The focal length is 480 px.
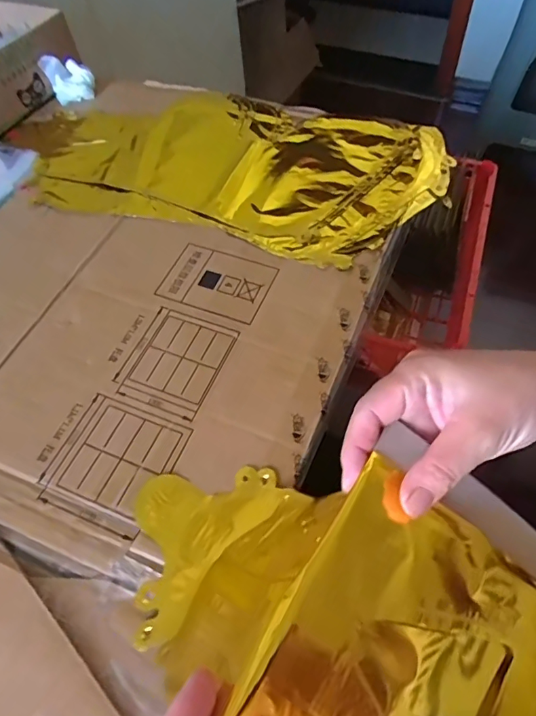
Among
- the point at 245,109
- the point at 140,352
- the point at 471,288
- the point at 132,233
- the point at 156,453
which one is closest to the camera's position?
the point at 156,453

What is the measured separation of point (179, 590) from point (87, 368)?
0.180m

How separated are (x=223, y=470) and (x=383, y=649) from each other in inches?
5.90

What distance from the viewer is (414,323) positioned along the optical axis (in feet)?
2.788

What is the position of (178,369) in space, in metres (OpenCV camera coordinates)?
(-0.068, 0.009, 0.372)

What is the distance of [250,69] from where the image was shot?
5.189 ft

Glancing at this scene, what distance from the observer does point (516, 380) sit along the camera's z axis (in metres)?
0.245

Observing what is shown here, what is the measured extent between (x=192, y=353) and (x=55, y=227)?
0.206 metres

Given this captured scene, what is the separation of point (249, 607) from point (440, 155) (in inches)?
18.11

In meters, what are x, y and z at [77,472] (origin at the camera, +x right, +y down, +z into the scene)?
(-0.129, 0.078, 0.331)

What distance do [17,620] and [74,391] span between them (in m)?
0.151

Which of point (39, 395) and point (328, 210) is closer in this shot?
point (39, 395)

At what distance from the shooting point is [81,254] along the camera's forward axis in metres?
0.436

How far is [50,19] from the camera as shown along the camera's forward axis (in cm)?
58.5

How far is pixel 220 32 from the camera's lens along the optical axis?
117.3cm

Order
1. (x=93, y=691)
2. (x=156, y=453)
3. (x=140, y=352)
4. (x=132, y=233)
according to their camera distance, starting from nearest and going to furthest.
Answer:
(x=93, y=691)
(x=156, y=453)
(x=140, y=352)
(x=132, y=233)

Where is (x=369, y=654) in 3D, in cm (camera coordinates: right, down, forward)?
(4.4, 12.8, 20.8)

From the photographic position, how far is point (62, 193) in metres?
0.497

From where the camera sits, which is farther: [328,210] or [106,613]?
[328,210]

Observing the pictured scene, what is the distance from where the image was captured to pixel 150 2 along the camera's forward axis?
3.658 feet

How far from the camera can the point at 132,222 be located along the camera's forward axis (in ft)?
1.507

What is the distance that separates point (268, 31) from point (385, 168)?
1.259m

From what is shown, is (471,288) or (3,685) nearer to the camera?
(3,685)
